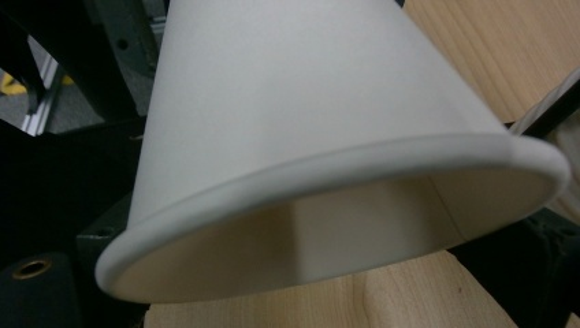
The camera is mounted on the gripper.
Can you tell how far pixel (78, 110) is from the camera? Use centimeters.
107.4 centimeters
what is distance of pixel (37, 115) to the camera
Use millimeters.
1040 millimeters
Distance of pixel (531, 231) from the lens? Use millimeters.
62 millimeters
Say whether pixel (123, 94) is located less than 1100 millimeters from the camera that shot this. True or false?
true
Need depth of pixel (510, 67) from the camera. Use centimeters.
22.0 centimeters
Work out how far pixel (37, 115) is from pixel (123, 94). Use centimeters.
87.2 centimeters
